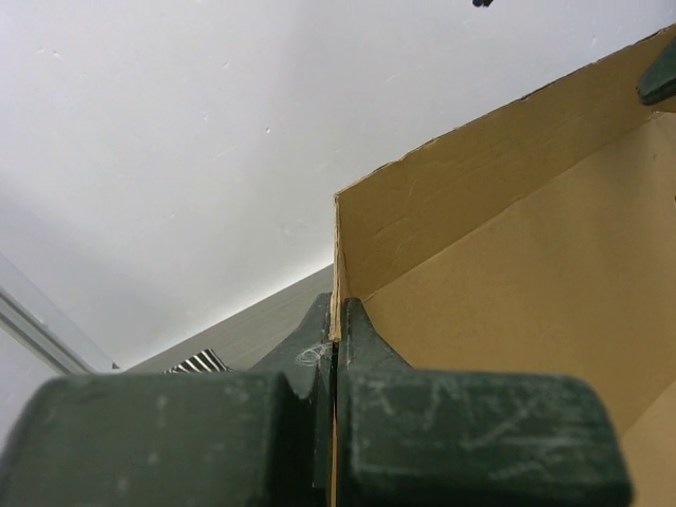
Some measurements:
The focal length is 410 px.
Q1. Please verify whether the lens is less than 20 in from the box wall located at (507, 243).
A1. Yep

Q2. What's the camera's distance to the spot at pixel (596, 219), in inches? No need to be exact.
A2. 10 in

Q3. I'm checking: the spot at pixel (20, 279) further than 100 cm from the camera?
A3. Nope

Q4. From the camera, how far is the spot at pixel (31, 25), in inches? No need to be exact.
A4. 19 in

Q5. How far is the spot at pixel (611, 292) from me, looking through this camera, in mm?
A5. 260 mm

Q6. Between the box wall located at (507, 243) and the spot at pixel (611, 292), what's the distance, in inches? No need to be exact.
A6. 4 in

